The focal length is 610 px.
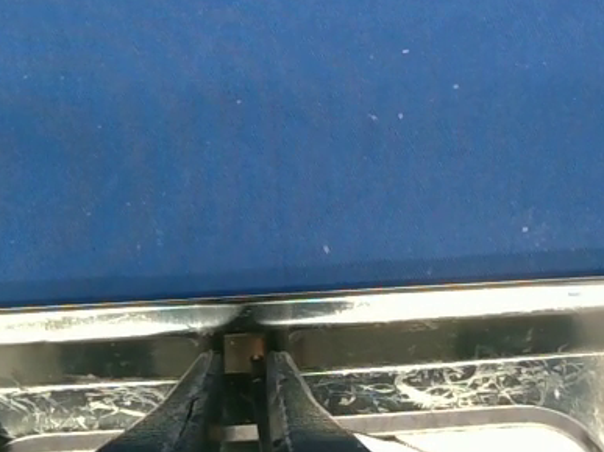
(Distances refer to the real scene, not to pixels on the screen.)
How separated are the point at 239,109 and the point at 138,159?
27mm

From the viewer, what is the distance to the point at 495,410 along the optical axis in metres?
0.155

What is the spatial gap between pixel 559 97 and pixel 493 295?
0.164 feet

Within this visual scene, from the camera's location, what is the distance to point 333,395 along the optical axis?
15.2cm

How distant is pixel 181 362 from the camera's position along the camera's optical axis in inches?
5.78

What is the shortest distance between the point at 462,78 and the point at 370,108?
0.023 metres

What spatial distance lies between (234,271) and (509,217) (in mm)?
68

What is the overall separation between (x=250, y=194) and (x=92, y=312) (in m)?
0.047

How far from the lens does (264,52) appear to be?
14.4cm

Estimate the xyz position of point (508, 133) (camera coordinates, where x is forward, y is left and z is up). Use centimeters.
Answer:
(14.9, -4.9, 2.2)

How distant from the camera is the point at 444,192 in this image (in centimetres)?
14.9

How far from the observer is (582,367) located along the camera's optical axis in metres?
0.155

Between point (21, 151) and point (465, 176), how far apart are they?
106mm

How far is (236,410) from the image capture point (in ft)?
0.486

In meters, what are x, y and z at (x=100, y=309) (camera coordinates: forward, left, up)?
(0.143, 0.048, -0.020)

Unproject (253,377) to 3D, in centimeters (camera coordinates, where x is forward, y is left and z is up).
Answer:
(14.7, 1.2, -3.7)

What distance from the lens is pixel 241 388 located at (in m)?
0.148

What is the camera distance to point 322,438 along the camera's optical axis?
0.090 meters
